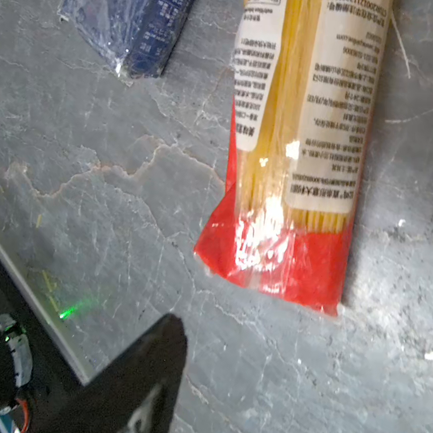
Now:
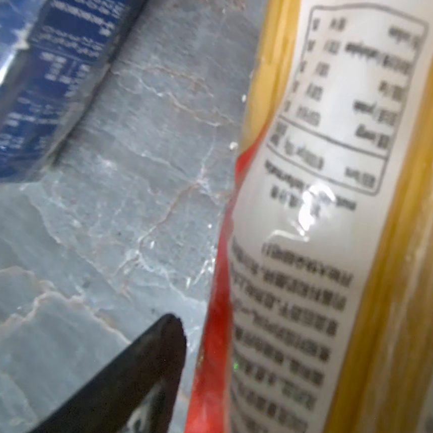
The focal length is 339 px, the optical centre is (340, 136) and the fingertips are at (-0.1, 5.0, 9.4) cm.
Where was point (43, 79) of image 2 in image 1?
[158, 14]
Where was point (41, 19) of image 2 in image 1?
out of view
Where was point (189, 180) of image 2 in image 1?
[225, 65]
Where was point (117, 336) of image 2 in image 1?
[194, 161]
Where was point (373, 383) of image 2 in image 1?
[284, 82]
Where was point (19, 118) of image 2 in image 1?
[149, 35]
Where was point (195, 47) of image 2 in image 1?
out of view
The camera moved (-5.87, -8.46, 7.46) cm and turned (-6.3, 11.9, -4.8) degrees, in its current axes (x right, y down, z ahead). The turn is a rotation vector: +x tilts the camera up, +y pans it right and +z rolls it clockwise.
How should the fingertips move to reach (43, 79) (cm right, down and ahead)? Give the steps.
In image 1: (158, 14)
Lens distortion: small, but non-square pixels can throw off triangulation
Depth ~ 9.4 cm
Right of the camera = (x - centre x) * depth / focal length = (43 - 340) * 9.4 / 339 = -8.2 cm
Down from the camera = (y - centre y) * depth / focal length = (79 - 136) * 9.4 / 339 = -1.6 cm
From the fingertips = (right, down, depth) - fingertips = (-8.2, -1.6, 9.4) - (-0.1, 5.0, 9.4) = (-8.1, -6.6, 0.0) cm
Would the fingertips close on that exact spot? no
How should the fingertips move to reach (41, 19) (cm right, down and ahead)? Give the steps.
In image 1: out of view, so can't triangulate
Depth ~ 8.4 cm
Right of the camera ~ -7.4 cm
Down from the camera ~ -2.7 cm
From the fingertips = (right, down, depth) - fingertips = (-7.4, -2.7, 8.4) - (-0.1, 5.0, 9.4) = (-7.3, -7.7, -1.0) cm
Would the fingertips close on that exact spot? no
